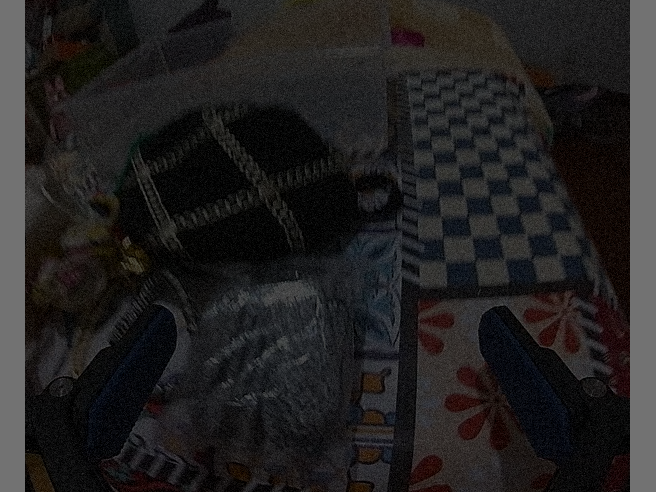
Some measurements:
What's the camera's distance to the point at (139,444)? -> Approximately 12.5 centimetres.
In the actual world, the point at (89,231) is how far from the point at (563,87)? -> Approximately 156.4 centimetres.
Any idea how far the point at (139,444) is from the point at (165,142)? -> Approximately 15.1 centimetres.
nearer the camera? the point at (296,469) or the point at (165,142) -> The point at (296,469).
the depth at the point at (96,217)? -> Approximately 17.2 centimetres.
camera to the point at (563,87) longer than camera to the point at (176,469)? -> Yes.
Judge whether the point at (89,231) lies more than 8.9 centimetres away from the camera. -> Yes.
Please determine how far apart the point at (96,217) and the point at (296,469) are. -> Approximately 16.2 centimetres.
